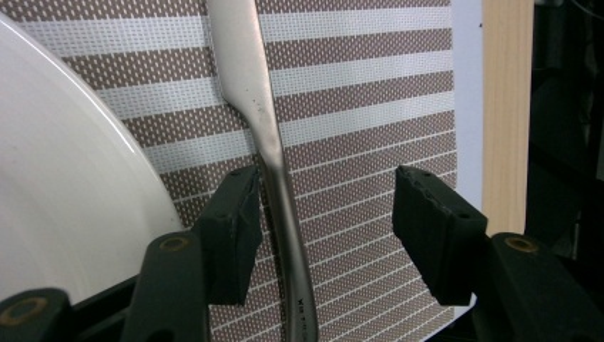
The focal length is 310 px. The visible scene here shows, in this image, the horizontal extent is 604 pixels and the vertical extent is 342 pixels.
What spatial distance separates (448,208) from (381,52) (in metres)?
0.103

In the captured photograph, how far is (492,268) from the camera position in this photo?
0.066m

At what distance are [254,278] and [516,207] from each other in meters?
0.244

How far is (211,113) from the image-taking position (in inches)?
4.88

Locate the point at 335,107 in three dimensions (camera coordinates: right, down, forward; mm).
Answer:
(17, -31, 148)

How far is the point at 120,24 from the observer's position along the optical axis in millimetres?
106

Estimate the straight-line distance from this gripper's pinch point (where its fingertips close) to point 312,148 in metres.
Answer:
0.039

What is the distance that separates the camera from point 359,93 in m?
0.153

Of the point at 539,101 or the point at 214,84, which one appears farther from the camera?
the point at 539,101

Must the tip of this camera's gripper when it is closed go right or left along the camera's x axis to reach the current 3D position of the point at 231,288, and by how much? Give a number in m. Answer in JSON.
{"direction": "left", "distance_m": 0.026}

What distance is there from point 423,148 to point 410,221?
0.309 ft

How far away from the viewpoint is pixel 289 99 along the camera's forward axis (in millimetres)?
137

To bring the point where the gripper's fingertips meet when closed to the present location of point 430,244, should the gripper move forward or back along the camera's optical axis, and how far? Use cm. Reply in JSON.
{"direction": "back", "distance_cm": 2.9}

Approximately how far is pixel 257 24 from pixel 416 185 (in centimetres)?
8.6

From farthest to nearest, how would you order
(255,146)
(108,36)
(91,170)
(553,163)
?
(553,163) → (255,146) → (108,36) → (91,170)

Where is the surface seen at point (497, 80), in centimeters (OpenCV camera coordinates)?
(14.5, -6.7, 22.5)

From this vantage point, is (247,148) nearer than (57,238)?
No

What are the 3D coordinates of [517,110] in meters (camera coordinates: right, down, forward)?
(0.172, -0.049, 0.244)

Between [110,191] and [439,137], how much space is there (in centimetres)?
16.7

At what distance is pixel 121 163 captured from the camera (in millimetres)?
83

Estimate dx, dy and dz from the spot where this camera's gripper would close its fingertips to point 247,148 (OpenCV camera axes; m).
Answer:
(-0.032, -0.018, 0.020)

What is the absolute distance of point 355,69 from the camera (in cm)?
15.0

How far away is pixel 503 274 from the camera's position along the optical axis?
0.198ft

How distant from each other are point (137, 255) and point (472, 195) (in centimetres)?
19.6

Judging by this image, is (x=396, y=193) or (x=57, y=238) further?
(x=396, y=193)

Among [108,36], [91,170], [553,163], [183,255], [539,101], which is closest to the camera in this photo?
[183,255]

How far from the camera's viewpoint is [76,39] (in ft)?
0.333
